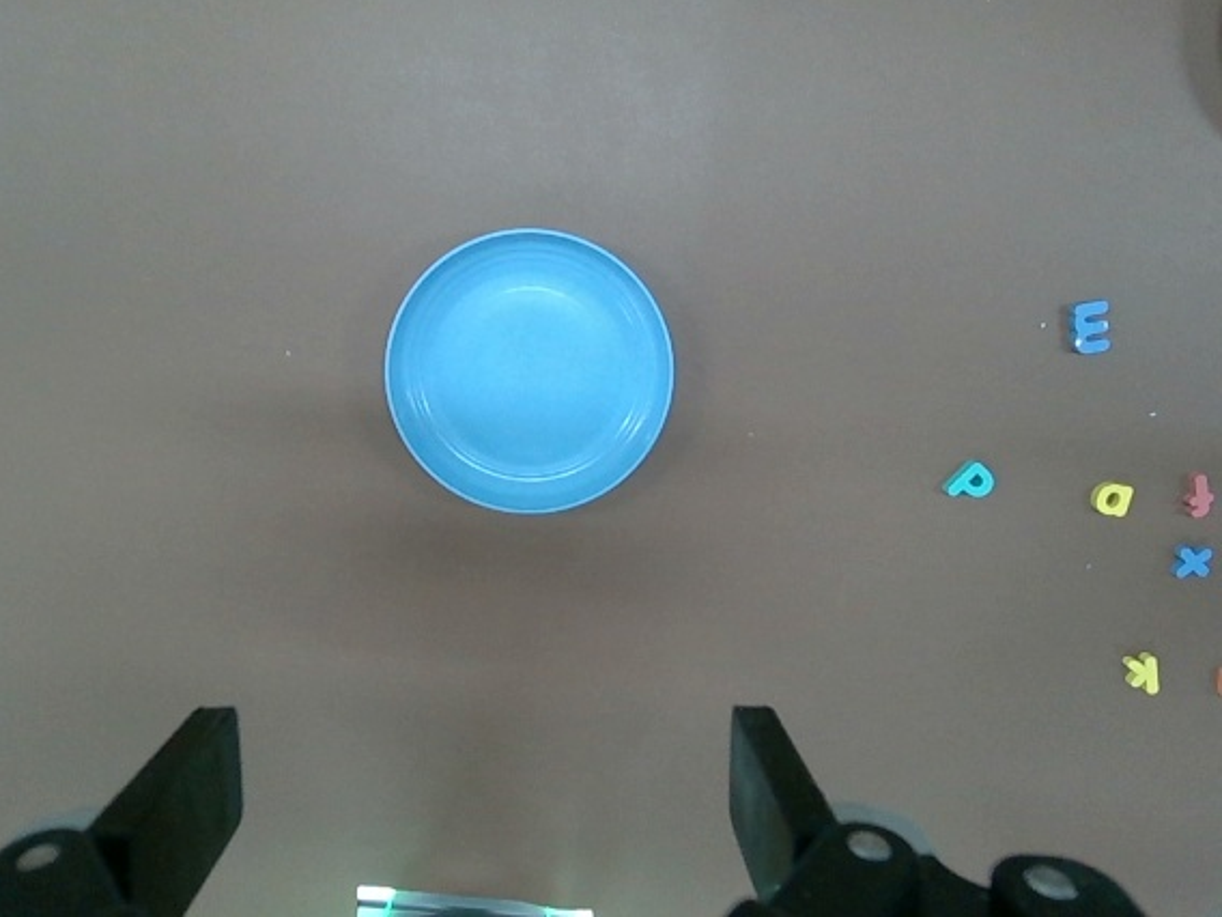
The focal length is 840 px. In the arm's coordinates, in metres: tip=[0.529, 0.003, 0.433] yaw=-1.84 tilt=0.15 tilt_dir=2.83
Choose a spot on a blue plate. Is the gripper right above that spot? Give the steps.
Blue plate: pixel (530, 347)
Where the gripper would land: (528, 353)
Gap right in the picture ≈ 0.001 m
Gap up in the picture ≈ 0.003 m
Picture right, in the arm's axes = (cos(yaw), sin(yaw)) = (cos(-1.84), sin(-1.84)) = (-0.266, -0.964)
Picture up, in the arm's axes = (-sin(yaw), cos(yaw)) = (0.964, -0.266)
Move = gap right * picture right + gap up * picture up = 0.001 * (-0.266, -0.964) + 0.003 * (0.964, -0.266) = (0.003, -0.002) m
Goal = tip + move = (0.529, 0.003) + (0.003, -0.002) = (0.532, 0.001) m
Length of the move = sqrt(0.003^2 + (-0.002)^2) = 0.004 m
Lined up (within 0.02 m)? 0.004 < 0.02, so yes
